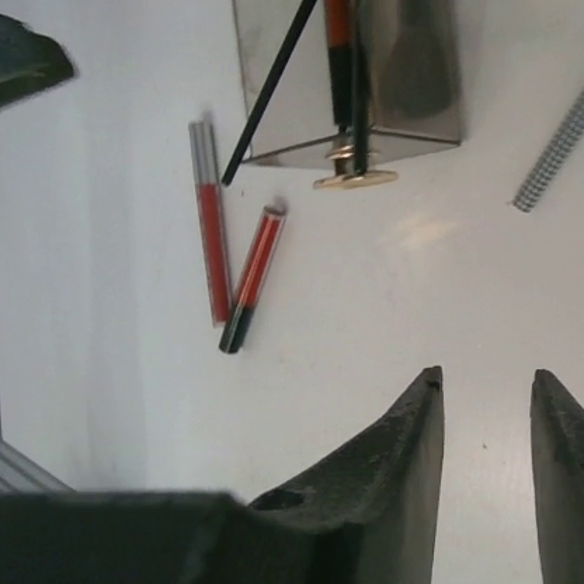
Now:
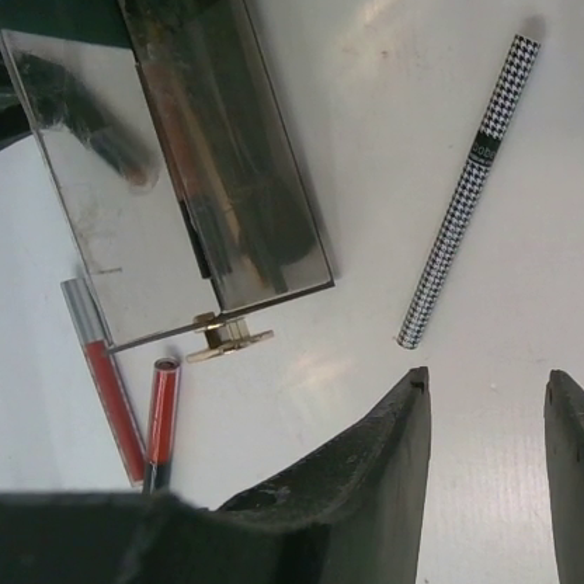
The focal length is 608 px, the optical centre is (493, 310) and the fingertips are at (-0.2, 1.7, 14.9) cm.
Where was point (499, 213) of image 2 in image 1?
out of view
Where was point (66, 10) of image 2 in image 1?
out of view
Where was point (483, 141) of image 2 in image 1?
out of view
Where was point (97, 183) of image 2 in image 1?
[271, 3]
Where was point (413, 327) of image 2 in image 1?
[532, 190]
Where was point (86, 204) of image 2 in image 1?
[253, 26]
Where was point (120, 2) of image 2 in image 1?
out of view
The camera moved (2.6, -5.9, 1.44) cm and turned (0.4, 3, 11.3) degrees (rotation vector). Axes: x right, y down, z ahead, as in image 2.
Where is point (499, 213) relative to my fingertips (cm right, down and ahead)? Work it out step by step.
In image 1: out of view, so can't triangulate
Depth ≈ 23.1 cm
Right of the camera = (x - centre x) · depth / focal length = (499 - 493) · 23.1 / 608 = 0.2 cm
Down from the camera = (y - centre y) · depth / focal length = (213 - 310) · 23.1 / 608 = -3.7 cm
Offset = (right, down, depth) - fingertips = (0.2, -3.7, 23.1) - (-0.2, 1.7, 14.9) = (0.4, -5.4, 8.2) cm
Between the fingers? no
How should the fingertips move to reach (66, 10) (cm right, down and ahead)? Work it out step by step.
In image 1: out of view, so can't triangulate
Depth ≈ 24.4 cm
Right of the camera ≈ -17.4 cm
Down from the camera ≈ -12.2 cm
Offset = (right, down, depth) - fingertips = (-17.4, -12.2, 24.4) - (-0.2, 1.7, 14.9) = (-17.2, -13.9, 9.5) cm
Between the fingers? no
